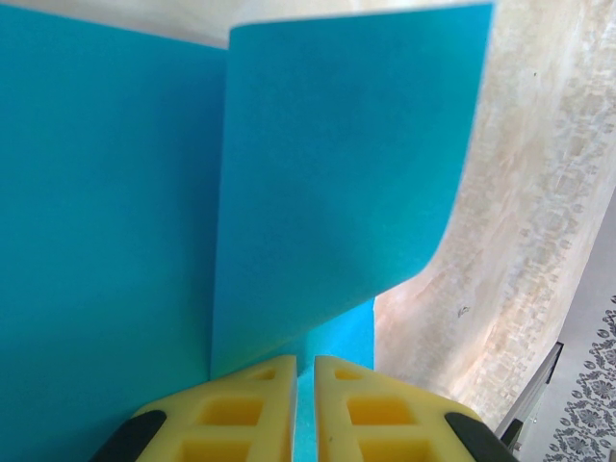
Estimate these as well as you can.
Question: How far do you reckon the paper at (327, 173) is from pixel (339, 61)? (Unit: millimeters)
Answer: 22 millimeters

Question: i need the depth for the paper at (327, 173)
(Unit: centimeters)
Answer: 8.0 centimeters

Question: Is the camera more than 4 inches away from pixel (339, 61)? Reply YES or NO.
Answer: NO

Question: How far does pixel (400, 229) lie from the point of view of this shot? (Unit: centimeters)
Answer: 10.9 centimeters

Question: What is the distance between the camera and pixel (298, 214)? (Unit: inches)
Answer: 3.1 inches

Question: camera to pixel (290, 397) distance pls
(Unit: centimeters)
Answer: 7.0 centimeters

